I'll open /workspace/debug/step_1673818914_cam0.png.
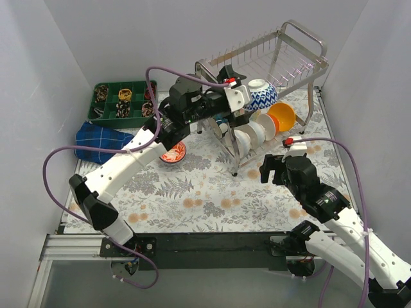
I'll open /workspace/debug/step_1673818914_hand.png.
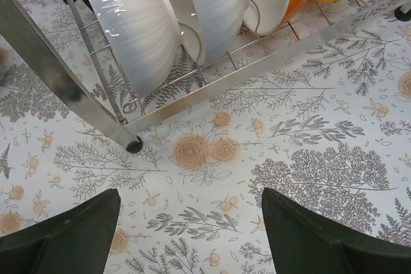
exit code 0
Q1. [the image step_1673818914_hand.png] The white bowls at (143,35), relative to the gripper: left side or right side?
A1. left

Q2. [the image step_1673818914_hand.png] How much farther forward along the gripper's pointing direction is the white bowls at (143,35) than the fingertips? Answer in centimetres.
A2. 14.3 centimeters

